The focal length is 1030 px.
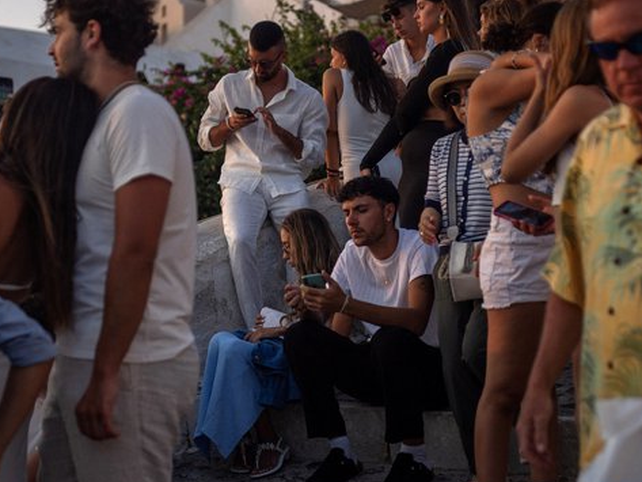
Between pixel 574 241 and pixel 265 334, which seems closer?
pixel 574 241

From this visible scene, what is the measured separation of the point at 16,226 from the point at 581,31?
1.80m

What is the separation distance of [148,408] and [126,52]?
113cm

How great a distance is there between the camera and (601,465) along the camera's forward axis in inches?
82.9

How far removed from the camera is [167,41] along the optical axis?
37.6 meters

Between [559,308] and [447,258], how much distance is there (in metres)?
1.87

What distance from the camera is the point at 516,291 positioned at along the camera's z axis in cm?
376

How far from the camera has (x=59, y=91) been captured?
124 inches

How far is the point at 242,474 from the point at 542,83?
298cm

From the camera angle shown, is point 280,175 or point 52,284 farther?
point 280,175

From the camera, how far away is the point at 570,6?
3.10m

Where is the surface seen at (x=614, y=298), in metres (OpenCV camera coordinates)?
(0.66, 0.13, 2.32)

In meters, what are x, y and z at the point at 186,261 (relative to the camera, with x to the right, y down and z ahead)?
(-0.42, 0.06, 3.20)

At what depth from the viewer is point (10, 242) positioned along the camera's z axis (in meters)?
3.11

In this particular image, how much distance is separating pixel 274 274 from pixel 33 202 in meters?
3.88

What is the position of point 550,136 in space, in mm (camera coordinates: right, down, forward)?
(724, -330, 3255)

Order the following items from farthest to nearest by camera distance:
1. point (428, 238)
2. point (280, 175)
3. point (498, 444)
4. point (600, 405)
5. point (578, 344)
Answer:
point (280, 175), point (428, 238), point (498, 444), point (578, 344), point (600, 405)

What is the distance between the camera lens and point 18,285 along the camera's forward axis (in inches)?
126

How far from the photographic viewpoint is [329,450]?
18.2 ft

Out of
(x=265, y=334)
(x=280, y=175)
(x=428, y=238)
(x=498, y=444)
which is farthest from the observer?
(x=280, y=175)

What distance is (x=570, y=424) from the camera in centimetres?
457

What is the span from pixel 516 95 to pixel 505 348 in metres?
0.99

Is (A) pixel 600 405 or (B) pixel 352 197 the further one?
(B) pixel 352 197
